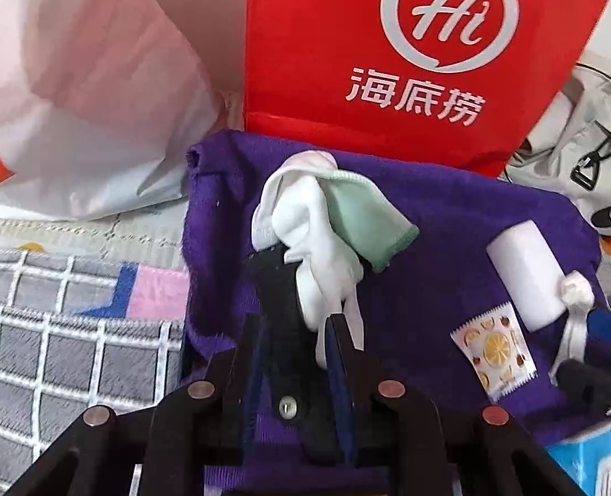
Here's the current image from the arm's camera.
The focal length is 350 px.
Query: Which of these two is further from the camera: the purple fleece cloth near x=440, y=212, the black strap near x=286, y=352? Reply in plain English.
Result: Between the black strap near x=286, y=352 and the purple fleece cloth near x=440, y=212, the one that lies farther from the camera is the purple fleece cloth.
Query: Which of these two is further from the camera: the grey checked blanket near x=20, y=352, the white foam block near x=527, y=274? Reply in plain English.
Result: Between the white foam block near x=527, y=274 and the grey checked blanket near x=20, y=352, the one that lies farther from the camera is the white foam block.
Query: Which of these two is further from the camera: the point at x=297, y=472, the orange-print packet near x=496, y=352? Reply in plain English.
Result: Between the orange-print packet near x=496, y=352 and the point at x=297, y=472, the one that lies farther from the camera is the orange-print packet near x=496, y=352.
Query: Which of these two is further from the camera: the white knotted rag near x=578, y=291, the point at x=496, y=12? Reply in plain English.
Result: Between the point at x=496, y=12 and the white knotted rag near x=578, y=291, the one that lies farther from the camera is the white knotted rag near x=578, y=291.
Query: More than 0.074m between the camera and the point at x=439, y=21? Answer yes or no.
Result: yes
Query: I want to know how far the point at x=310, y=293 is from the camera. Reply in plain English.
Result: From the viewpoint of this photo, the point at x=310, y=293 is 189mm away.
